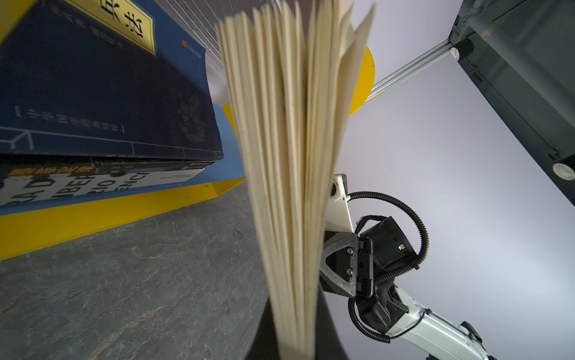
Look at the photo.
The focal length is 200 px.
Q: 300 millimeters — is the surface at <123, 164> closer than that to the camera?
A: yep
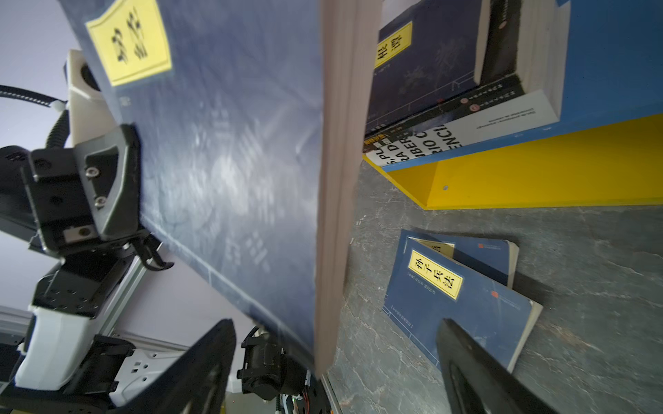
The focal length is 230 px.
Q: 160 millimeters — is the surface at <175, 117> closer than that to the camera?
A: yep
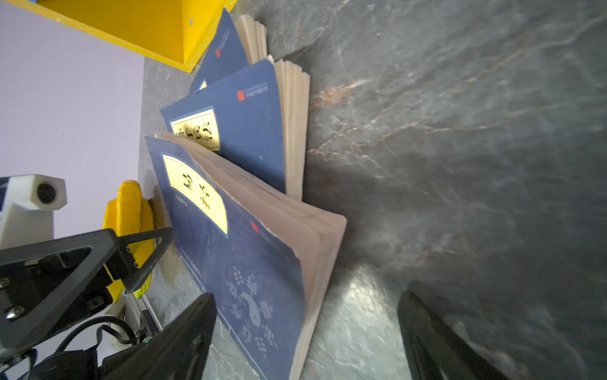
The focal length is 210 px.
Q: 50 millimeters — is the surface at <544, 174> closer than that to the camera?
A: nope
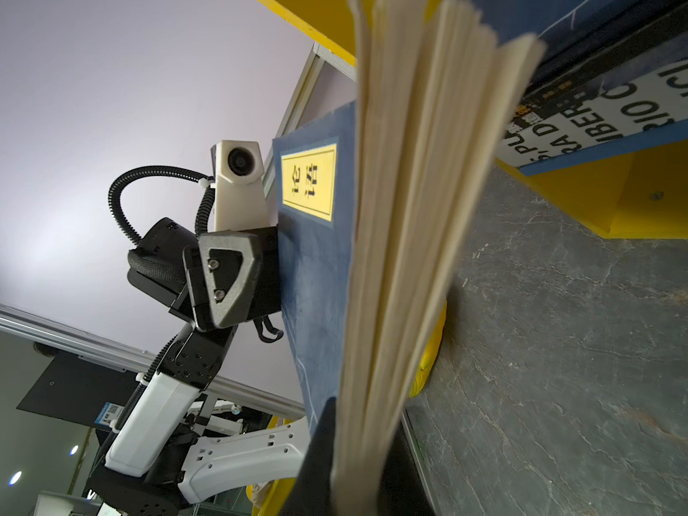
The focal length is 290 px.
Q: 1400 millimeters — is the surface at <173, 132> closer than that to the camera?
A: yep
